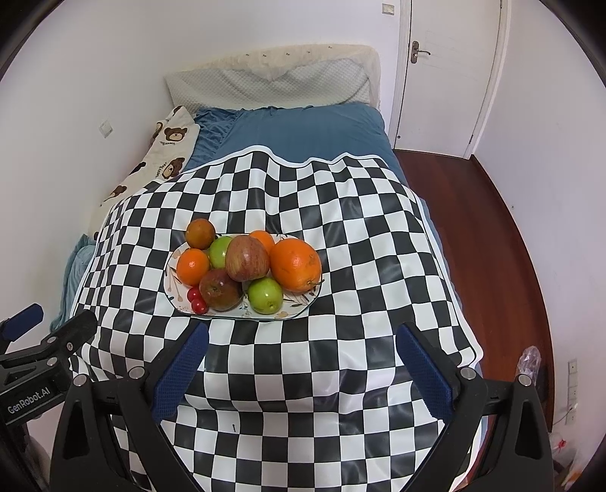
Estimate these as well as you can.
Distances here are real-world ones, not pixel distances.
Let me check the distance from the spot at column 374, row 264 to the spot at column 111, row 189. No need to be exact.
Somewhere around 1.45 m.
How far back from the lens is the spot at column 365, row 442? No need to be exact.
Estimated at 0.26 m.
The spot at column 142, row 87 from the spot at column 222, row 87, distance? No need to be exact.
They're about 0.66 m apart.
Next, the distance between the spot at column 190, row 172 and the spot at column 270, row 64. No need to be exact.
Estimated: 1.46 m.
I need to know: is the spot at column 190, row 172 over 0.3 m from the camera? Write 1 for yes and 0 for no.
1
